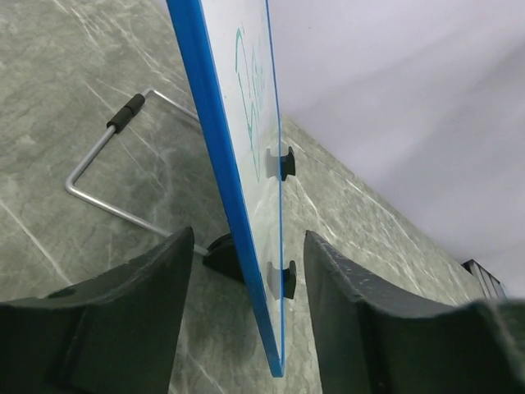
Quick one: fingertip distance to the whiteboard at pixel (223, 36)? Round it. Distance is 9 cm.
